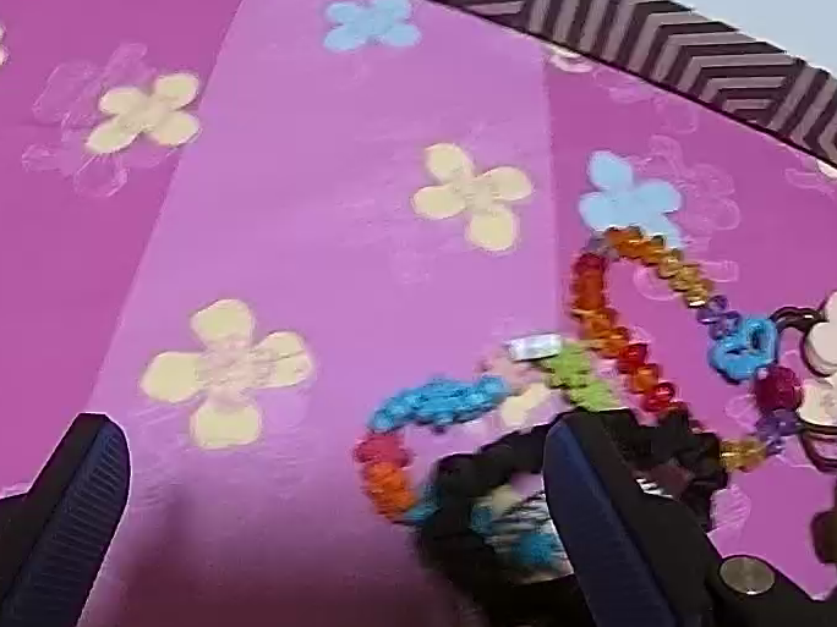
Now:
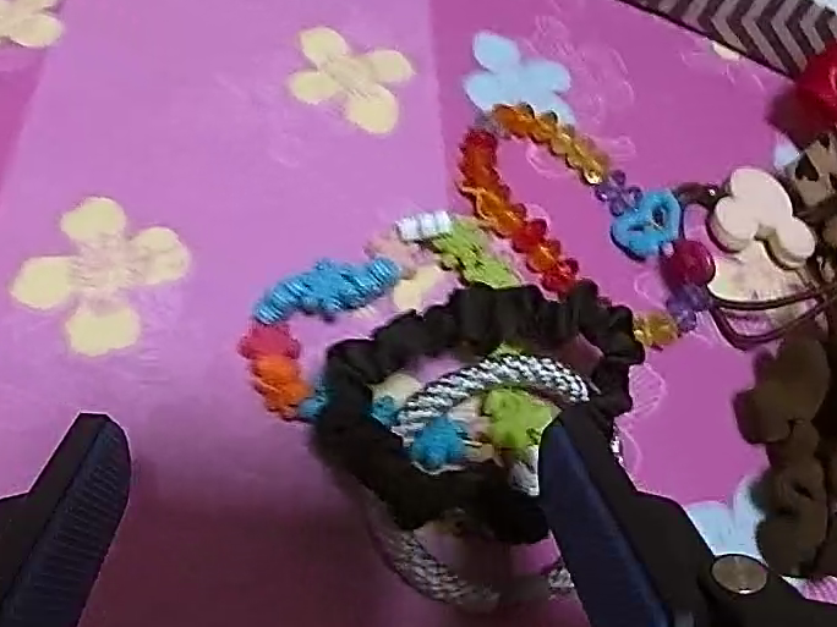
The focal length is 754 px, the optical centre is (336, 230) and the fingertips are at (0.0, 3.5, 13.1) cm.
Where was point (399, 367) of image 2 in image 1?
[503, 483]
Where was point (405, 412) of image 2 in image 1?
[502, 523]
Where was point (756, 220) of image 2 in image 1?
out of view
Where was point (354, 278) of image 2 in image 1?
[466, 394]
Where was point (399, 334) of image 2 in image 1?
[506, 452]
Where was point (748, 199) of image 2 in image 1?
out of view
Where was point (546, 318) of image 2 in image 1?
[641, 441]
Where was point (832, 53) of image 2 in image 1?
out of view
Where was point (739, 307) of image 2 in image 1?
[825, 431]
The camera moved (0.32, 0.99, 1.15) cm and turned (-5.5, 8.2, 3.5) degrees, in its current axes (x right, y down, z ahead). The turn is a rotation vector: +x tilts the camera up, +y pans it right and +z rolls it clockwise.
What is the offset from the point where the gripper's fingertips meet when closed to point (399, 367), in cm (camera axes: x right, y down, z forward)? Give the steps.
Match in image 1: (503, 483)
Lens distortion: too large to triangulate
Depth ≈ 15.1 cm
Right of the camera = (x − centre x) × depth ÷ focal length = (399 − 336) × 15.1 ÷ 754 = 1.3 cm
Down from the camera = (y − centre y) × depth ÷ focal length = (367 − 230) × 15.1 ÷ 754 = 2.7 cm
From the fingertips = (right, down, depth) − fingertips = (1.3, 2.7, 15.1) − (0.0, 3.5, 13.1) = (1.3, -0.8, 2.0) cm
Would closing now pinch that exact spot? no
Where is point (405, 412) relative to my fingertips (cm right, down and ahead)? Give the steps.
Match in image 1: (502, 523)
Lens distortion: too large to triangulate
Depth ≈ 15.1 cm
Right of the camera = (x − centre x) × depth ÷ focal length = (405 − 336) × 15.1 ÷ 754 = 1.4 cm
Down from the camera = (y − centre y) × depth ÷ focal length = (412 − 230) × 15.1 ÷ 754 = 3.6 cm
From the fingertips = (right, down, depth) − fingertips = (1.4, 3.6, 15.1) − (0.0, 3.5, 13.1) = (1.4, 0.1, 2.0) cm
Would closing now pinch that exact spot? no
